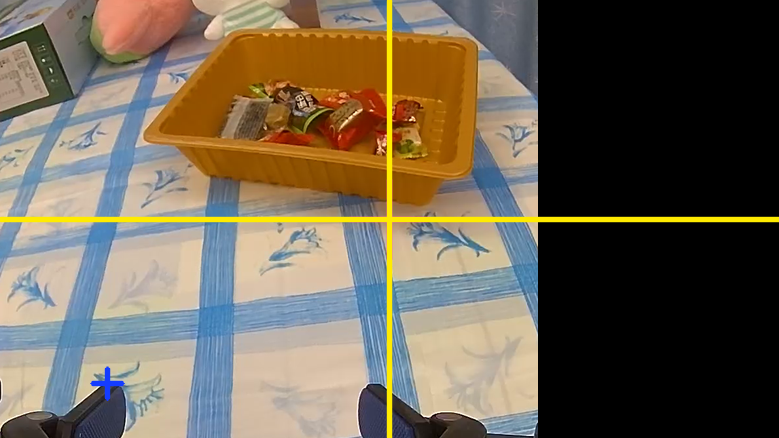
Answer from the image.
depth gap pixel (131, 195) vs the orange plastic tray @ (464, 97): 3.5 in
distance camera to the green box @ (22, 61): 24.0 in
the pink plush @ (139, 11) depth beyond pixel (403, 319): 12.4 in
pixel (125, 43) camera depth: 24.7 in
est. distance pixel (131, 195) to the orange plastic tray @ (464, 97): 12.7 in
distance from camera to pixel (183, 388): 12.2 in
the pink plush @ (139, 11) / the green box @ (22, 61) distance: 7.1 in
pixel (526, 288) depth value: 12.5 in
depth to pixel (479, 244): 13.9 in
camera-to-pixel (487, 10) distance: 30.4 in
